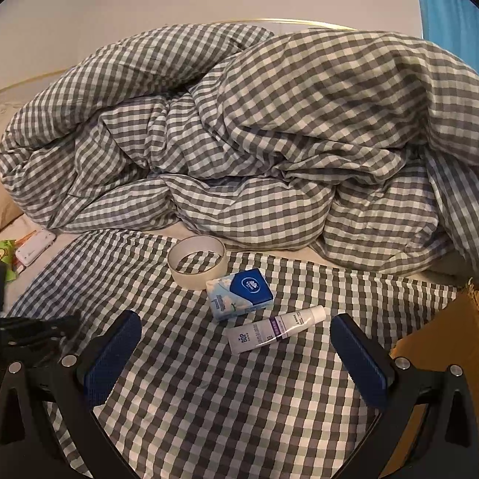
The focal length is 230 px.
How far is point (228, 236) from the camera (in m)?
0.329
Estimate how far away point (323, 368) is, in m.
0.207
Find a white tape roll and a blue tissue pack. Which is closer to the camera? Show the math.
White tape roll: at (186, 247), depth ~ 34.0 cm
Blue tissue pack: at (240, 293), depth ~ 26.7 cm
Depths: 26.7 < 34.0
Closer to the camera: blue tissue pack
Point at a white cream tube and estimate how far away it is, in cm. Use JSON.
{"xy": [250, 336], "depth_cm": 24.2}
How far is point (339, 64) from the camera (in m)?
0.163
